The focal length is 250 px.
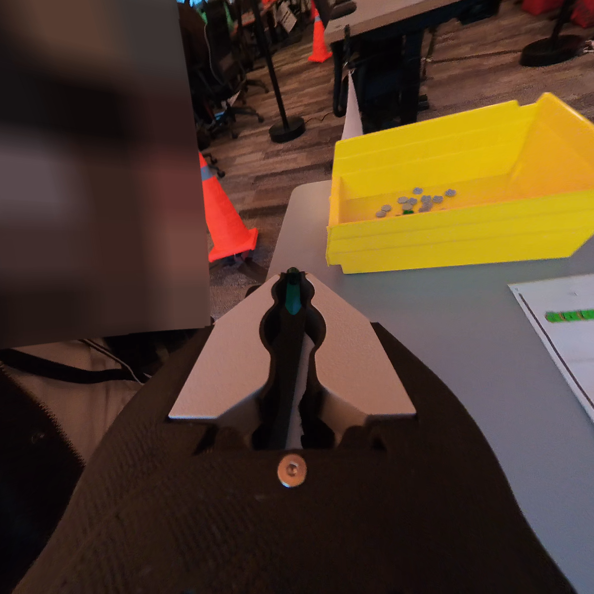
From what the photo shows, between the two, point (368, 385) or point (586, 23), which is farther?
point (586, 23)

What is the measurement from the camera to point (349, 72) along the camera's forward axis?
1.14m

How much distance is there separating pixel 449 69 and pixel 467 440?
3610 mm

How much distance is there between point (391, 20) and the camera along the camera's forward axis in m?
1.01

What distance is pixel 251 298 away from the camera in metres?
0.11

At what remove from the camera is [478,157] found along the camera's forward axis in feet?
1.27

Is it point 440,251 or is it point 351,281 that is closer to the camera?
point 440,251

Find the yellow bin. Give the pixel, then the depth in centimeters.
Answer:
(450, 234), 28.1 centimeters

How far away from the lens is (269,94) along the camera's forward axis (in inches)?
141.30

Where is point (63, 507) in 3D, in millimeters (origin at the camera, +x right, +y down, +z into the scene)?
(-198, 179, 212)

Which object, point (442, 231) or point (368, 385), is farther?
point (442, 231)

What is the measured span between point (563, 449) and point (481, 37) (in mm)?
4262

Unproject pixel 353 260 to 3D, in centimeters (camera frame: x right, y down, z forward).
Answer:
(7.6, -5.0, 33.8)

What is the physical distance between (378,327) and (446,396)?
0.102 ft

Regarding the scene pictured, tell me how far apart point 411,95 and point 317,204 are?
123.9 cm

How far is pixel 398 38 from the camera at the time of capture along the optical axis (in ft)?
4.03

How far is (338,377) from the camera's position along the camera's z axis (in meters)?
0.07

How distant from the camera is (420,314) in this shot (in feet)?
0.99
